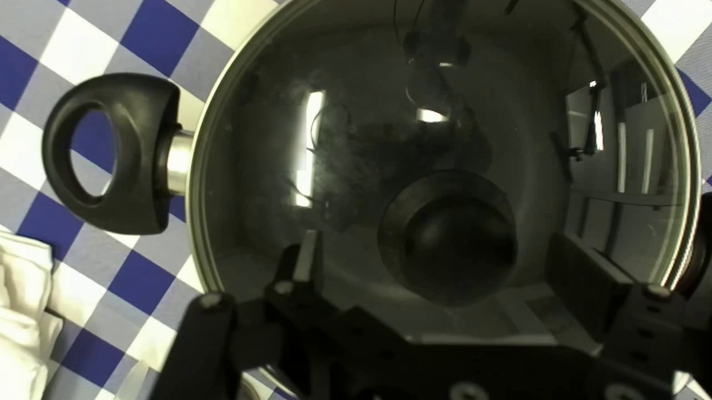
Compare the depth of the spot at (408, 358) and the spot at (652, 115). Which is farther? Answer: The spot at (652, 115), it's more distant.
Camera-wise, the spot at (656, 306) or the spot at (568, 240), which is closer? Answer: It's the spot at (656, 306).
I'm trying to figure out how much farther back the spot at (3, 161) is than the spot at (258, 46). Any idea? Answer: About 12.7 centimeters further away.
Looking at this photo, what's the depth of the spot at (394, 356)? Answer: Around 8.4 centimeters.
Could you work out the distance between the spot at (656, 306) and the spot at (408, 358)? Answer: It's about 7.4 centimeters.
